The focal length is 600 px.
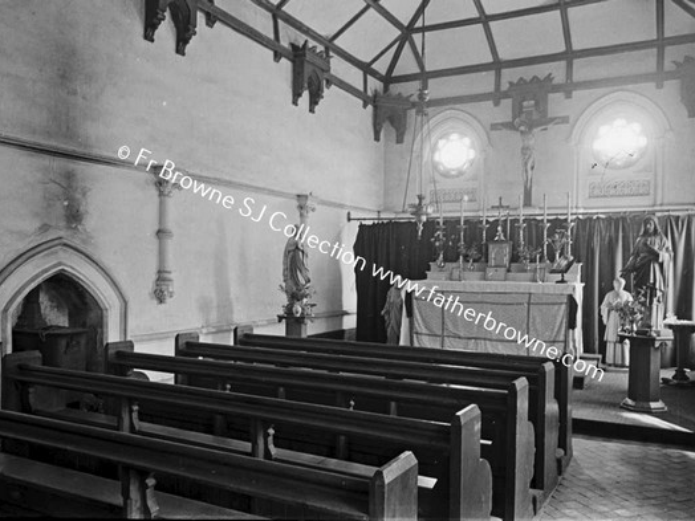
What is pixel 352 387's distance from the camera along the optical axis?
324 cm

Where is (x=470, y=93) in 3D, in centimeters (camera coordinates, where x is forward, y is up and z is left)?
(1133, 319, -235)

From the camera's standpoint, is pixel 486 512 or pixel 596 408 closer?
pixel 486 512

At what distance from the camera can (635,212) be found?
29.6 ft

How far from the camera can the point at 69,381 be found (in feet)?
10.8

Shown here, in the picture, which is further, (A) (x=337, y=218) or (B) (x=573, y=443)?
(A) (x=337, y=218)

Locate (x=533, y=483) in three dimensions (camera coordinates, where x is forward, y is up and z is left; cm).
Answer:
(399, -150, -126)

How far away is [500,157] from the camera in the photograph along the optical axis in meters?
11.1

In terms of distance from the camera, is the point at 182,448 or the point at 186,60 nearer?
the point at 182,448

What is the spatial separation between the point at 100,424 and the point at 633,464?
157 inches

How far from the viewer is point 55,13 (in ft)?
18.6

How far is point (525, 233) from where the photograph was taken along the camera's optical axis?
9.68m

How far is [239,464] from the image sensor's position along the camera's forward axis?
6.29 feet

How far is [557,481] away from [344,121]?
7.69 metres

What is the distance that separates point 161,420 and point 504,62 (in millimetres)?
9439

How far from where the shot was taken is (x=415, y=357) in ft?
15.1

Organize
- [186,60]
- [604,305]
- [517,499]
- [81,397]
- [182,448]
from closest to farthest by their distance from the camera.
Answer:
1. [182,448]
2. [517,499]
3. [81,397]
4. [186,60]
5. [604,305]

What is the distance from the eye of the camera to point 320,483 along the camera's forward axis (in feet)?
5.93

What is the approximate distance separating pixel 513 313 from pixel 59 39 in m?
6.12

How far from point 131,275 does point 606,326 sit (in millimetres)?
6559

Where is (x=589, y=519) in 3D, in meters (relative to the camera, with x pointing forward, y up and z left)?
(3.73, -1.64, -1.53)

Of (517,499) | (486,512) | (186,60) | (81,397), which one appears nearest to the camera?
(486,512)

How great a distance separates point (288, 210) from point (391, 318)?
2.39 meters
